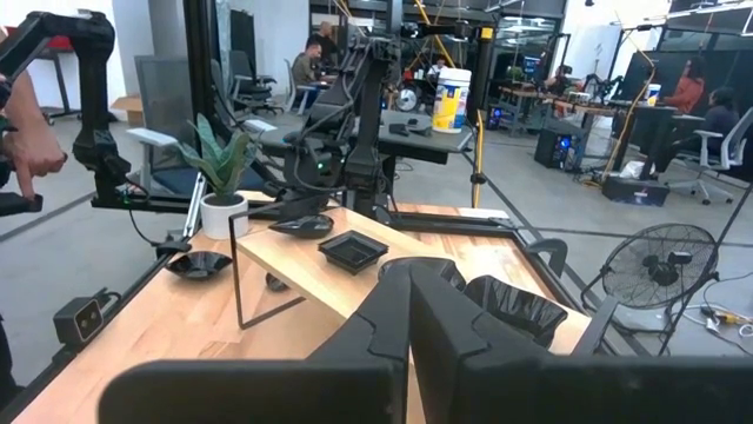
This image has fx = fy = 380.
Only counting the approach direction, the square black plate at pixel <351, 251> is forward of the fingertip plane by 0.316 m.
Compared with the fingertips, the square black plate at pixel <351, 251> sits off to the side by 0.038 m left.
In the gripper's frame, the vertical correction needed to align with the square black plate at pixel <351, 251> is 0.146 m down.
